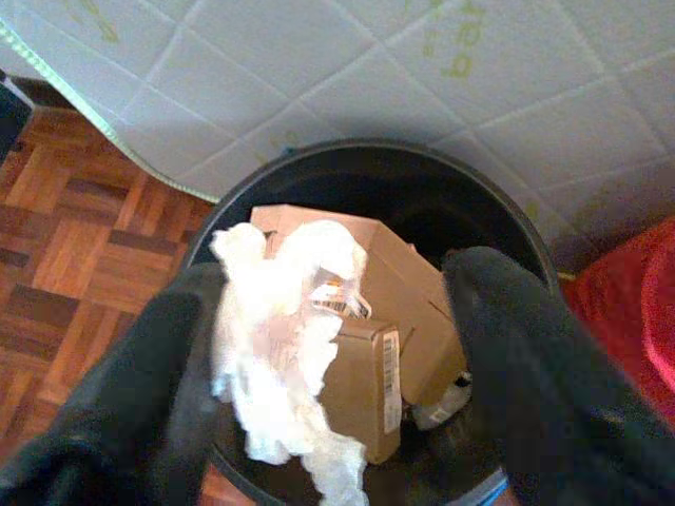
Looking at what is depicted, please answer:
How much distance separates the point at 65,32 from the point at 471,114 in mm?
362

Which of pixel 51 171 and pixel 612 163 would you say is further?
pixel 51 171

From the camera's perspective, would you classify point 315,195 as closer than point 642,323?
No

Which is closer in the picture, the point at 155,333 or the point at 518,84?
the point at 155,333

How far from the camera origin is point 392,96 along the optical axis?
343 millimetres

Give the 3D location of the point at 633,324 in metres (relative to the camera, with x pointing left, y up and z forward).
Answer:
(-0.217, -0.053, 0.309)

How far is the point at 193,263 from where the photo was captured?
1.152 ft

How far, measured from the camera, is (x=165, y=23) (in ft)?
1.091

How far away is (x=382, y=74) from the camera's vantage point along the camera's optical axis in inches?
12.64

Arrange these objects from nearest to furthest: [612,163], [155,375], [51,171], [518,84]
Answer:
[155,375]
[518,84]
[612,163]
[51,171]

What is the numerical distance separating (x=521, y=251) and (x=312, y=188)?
0.621 feet

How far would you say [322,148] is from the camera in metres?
0.363

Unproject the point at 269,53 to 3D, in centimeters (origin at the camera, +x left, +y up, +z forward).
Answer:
(5.1, 15.4, 33.1)

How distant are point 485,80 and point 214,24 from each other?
20.4cm

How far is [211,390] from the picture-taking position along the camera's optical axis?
0.078 metres

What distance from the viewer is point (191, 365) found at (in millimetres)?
67

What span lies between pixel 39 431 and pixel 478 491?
2.134ft

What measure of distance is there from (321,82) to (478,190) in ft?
0.510

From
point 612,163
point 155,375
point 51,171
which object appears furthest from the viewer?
point 51,171

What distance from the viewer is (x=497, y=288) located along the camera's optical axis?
3.06 inches

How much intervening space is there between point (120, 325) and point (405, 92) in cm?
57.3

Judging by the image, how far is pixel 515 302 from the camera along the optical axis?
72 millimetres

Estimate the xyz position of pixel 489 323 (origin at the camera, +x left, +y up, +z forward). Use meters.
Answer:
(-0.028, -0.013, 0.076)
